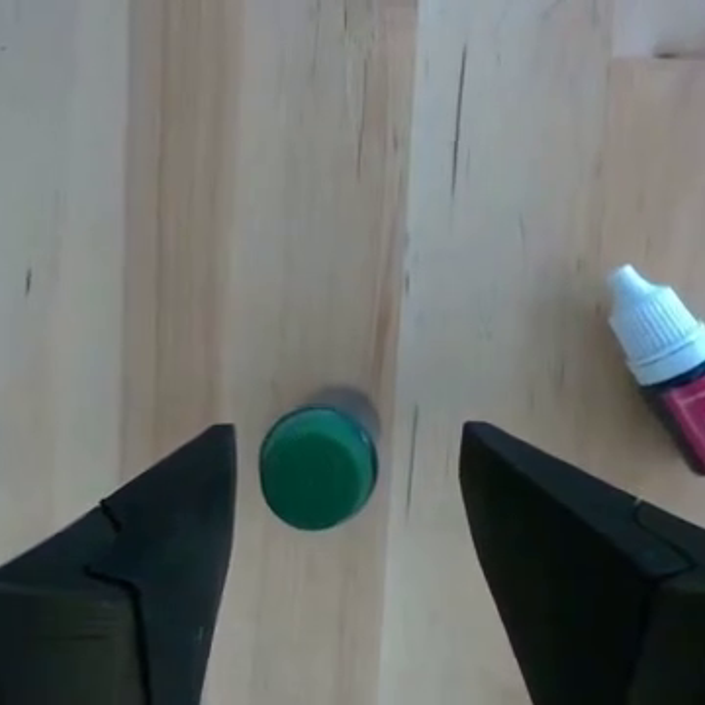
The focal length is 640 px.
Input: gripper needs to line up with the white cap @ (668, 343). which way should it move sideways, left or right?
Output: Right.
Input: Does the red-labelled bottle @ (700, 392) sit left of your fingertips?
Output: No.
